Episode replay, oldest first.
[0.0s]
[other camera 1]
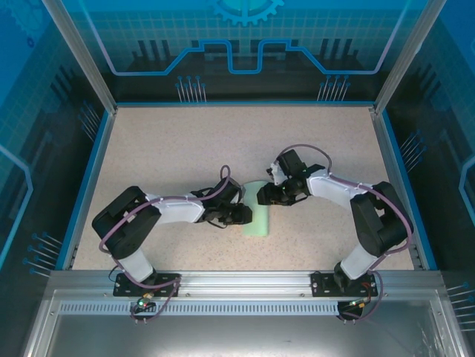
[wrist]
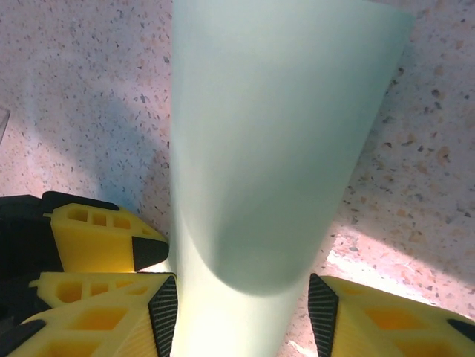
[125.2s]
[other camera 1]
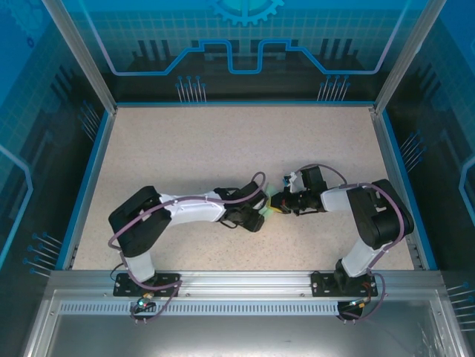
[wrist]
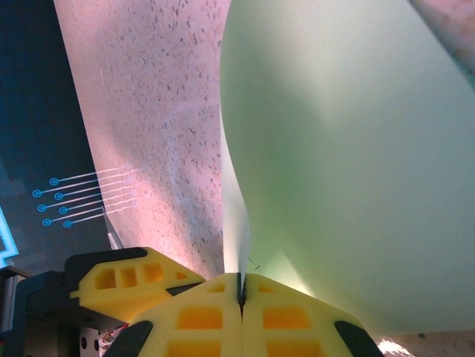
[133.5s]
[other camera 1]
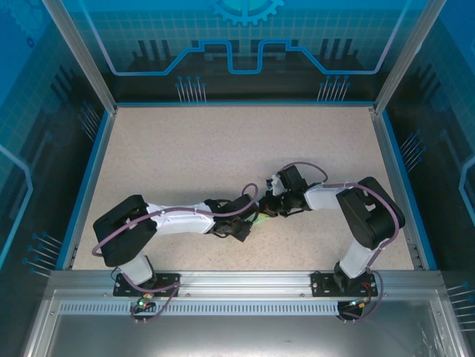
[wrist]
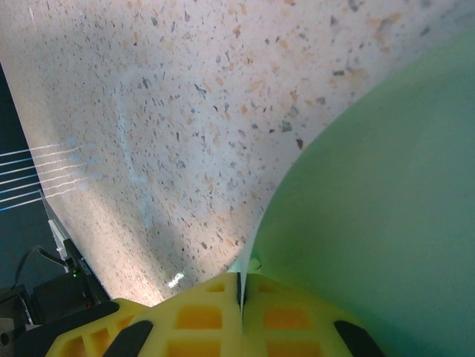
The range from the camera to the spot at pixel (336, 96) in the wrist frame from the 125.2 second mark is 6.8 cm.
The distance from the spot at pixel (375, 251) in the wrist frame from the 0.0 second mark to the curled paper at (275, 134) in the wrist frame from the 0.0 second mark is 6.0 cm.
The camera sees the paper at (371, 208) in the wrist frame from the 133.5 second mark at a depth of 5.9 cm.
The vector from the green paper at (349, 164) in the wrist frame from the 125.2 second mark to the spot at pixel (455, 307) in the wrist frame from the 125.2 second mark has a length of 3.6 cm.
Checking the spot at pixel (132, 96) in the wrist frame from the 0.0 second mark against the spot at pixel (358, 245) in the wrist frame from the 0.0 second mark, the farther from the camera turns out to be the spot at pixel (132, 96) in the wrist frame from the 0.0 second mark.
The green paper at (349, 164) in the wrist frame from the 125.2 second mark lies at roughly 7.0 cm from the camera.
